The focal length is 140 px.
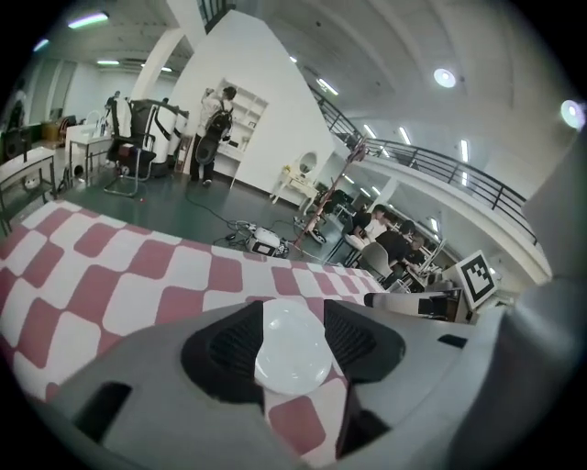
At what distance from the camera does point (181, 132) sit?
5.787ft

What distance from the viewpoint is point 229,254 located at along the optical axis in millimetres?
292

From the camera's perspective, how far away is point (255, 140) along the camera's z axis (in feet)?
8.627

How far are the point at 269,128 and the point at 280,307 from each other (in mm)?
3416

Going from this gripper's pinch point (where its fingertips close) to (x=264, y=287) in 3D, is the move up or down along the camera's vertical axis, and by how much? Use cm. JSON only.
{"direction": "down", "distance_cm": 5.7}

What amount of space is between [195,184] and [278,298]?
2607mm

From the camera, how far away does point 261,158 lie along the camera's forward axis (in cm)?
291.8

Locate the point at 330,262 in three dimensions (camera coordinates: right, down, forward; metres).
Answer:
(0.644, 0.492, 2.320)

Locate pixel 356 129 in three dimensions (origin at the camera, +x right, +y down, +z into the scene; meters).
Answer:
(2.624, -4.365, 4.672)

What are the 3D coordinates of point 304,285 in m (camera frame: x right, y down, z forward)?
(0.027, 0.129, 0.341)

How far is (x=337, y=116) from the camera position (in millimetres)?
4139

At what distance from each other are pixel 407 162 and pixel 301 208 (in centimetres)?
384.9

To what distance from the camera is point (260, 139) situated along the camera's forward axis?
263.9cm

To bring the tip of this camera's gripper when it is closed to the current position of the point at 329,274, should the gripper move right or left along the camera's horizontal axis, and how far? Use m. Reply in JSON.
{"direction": "right", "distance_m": 0.114}

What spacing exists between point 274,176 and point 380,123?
674.4cm

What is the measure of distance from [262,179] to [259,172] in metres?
0.209

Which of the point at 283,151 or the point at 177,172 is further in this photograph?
the point at 283,151

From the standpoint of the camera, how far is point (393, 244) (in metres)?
1.363

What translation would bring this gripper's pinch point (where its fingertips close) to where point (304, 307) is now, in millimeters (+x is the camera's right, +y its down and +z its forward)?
(16, 98, 155)

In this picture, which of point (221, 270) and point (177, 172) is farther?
point (177, 172)

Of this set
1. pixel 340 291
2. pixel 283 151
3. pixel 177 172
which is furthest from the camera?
pixel 283 151

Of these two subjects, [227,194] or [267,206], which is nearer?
[227,194]

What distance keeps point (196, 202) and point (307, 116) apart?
3.043 m

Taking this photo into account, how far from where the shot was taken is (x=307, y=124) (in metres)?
2.787

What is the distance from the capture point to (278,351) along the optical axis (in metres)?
0.172

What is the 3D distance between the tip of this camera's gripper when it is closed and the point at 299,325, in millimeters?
163

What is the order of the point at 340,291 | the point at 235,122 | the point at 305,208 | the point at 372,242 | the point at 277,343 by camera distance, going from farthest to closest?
1. the point at 305,208
2. the point at 235,122
3. the point at 372,242
4. the point at 340,291
5. the point at 277,343
